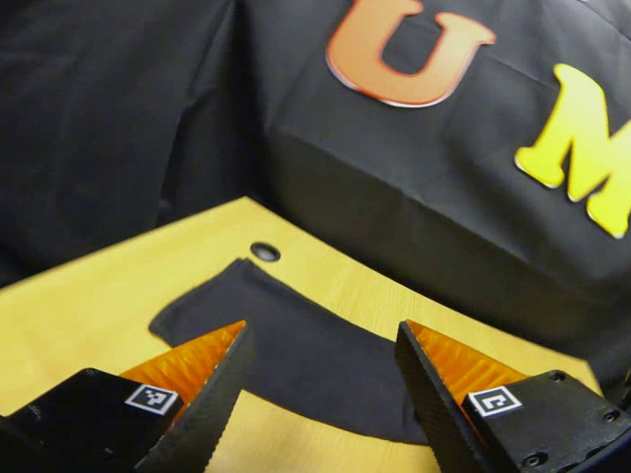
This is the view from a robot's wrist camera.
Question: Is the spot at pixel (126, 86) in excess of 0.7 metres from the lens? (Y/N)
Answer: N

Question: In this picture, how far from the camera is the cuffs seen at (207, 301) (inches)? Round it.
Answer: Around 12 inches.

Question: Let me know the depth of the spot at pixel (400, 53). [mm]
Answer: I'd estimate 406 millimetres.

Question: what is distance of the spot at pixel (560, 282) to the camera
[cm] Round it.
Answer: 43 centimetres, roughly.

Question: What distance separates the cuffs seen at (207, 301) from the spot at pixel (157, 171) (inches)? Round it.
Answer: It's about 18 inches.

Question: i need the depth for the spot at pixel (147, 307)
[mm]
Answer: Somewhere near 269 millimetres.

